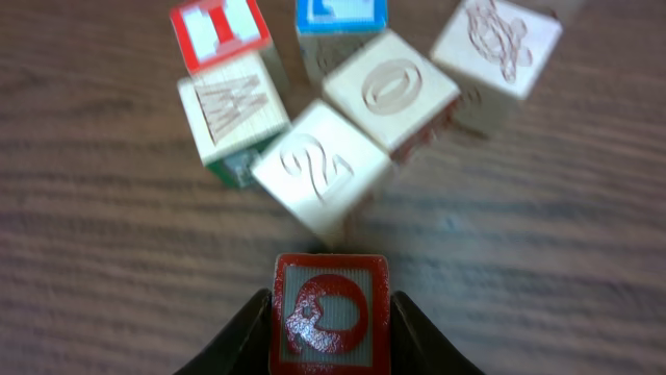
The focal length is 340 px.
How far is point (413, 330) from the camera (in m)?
0.07
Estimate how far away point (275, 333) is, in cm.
8.2
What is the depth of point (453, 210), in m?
0.12
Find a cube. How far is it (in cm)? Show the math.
Pixel: (491, 52)
Edges: (441, 35), (533, 86)
Size in pixels = √((533 - 441)² + (86 - 35)²) = 105 px
Actual size ≈ 3.1 cm
Depth = focal length × actual size / size in pixels = 340 × 3.1 / 105 = 10.0 cm
